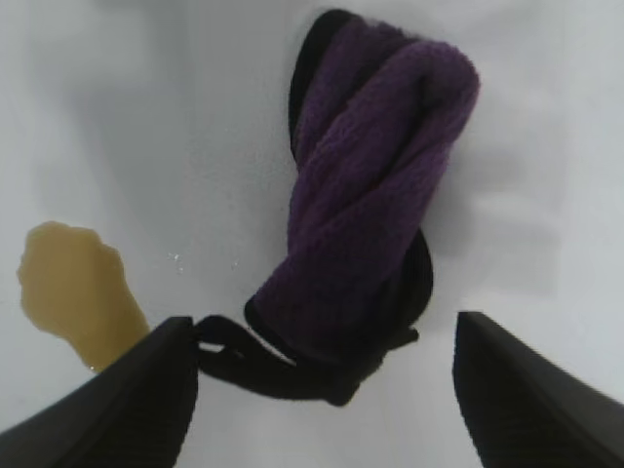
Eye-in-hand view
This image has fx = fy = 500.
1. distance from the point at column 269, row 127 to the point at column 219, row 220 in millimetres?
41 mm
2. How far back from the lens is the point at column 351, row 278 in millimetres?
140 mm
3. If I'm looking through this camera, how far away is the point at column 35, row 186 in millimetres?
215 mm
